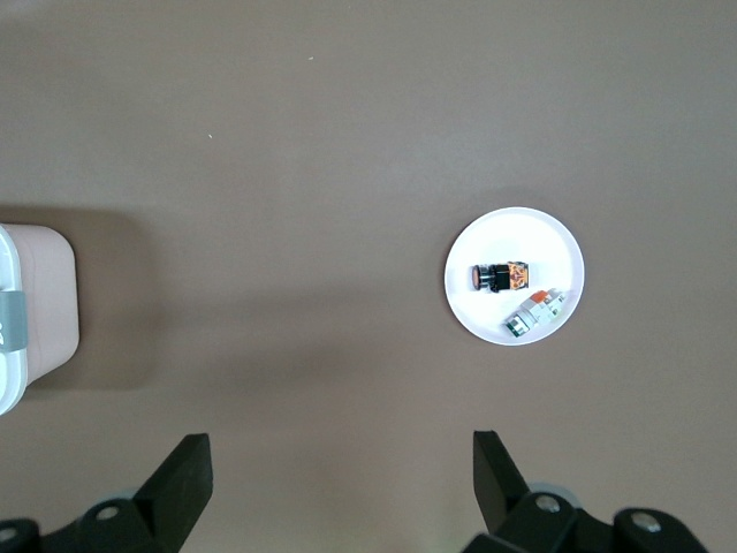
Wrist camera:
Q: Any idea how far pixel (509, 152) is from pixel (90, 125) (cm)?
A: ~56.2 cm
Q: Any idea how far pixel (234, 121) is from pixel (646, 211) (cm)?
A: ~56.4 cm
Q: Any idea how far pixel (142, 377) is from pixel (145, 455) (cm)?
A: ~12.1 cm
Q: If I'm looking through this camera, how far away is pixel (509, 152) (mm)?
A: ~588 mm
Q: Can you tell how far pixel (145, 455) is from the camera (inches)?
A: ~25.7 in
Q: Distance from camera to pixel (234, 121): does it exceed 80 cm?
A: No
